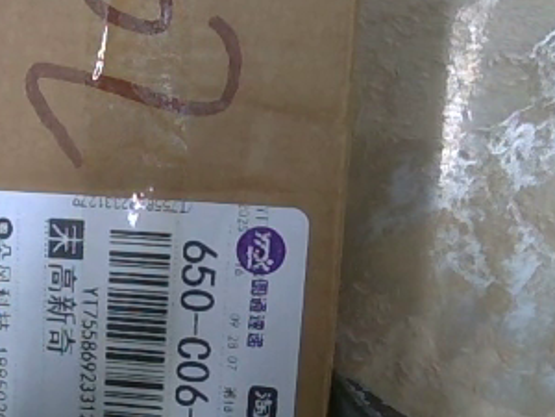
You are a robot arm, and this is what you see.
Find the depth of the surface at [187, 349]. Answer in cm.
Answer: 12.0 cm.
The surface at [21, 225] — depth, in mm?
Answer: 119 mm.
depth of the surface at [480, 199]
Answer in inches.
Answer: 7.0 in.
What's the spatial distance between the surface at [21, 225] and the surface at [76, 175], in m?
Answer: 0.013 m.
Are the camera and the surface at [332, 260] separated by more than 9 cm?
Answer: Yes.
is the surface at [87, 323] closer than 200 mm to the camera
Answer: Yes.
